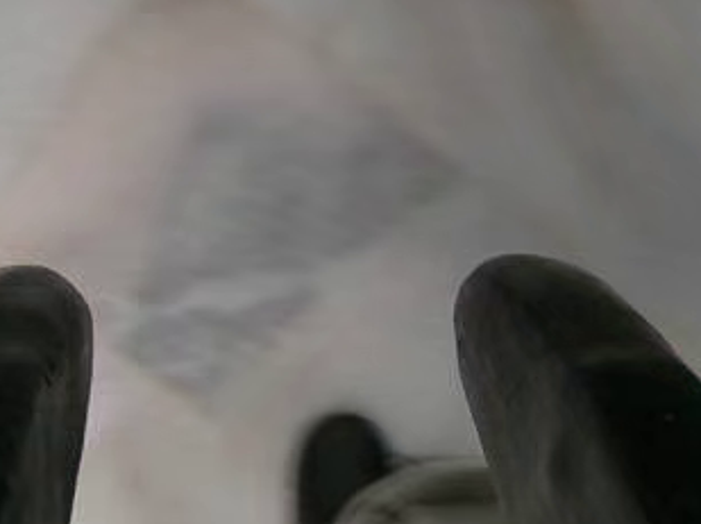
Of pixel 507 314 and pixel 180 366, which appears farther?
pixel 180 366

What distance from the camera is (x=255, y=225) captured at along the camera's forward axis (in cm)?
62.5

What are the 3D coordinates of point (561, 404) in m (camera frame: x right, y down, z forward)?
(0.017, 0.012, 0.079)

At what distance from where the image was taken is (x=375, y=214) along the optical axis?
632mm

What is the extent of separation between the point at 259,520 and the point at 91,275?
198 mm

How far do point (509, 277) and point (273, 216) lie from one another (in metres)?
0.531

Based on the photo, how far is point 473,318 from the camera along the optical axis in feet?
0.343

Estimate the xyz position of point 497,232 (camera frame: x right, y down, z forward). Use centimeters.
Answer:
(9.6, -1.9, 64.0)

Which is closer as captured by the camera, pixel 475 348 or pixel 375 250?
pixel 475 348

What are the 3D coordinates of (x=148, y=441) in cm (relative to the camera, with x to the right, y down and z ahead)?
(-13.5, 12.0, 61.2)

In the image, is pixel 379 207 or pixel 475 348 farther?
pixel 379 207

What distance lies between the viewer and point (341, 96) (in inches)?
24.98

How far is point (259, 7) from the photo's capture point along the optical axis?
633 millimetres

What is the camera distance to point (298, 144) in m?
0.630

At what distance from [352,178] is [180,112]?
124mm

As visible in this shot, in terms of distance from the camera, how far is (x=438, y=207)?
0.637 metres

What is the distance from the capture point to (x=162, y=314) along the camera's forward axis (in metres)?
0.617

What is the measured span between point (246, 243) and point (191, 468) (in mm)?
154

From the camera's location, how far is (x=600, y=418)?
7.4cm

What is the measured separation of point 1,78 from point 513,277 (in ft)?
1.933

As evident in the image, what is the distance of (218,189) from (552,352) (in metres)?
0.554
